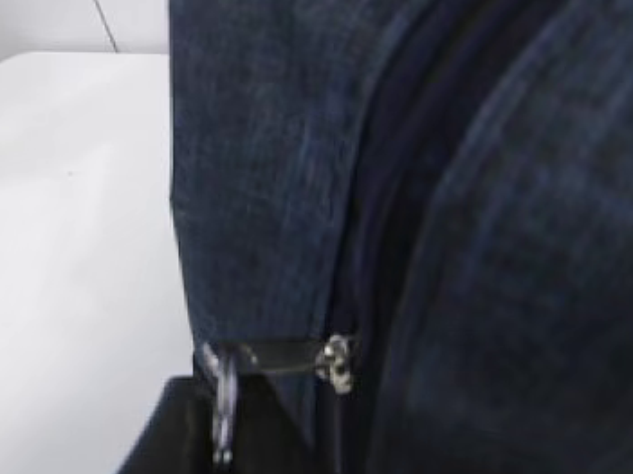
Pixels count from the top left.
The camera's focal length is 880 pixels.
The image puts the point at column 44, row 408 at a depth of 37.3 cm.
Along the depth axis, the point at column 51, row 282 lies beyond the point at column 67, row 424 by 10.3 cm.
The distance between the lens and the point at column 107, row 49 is 70.7 cm.
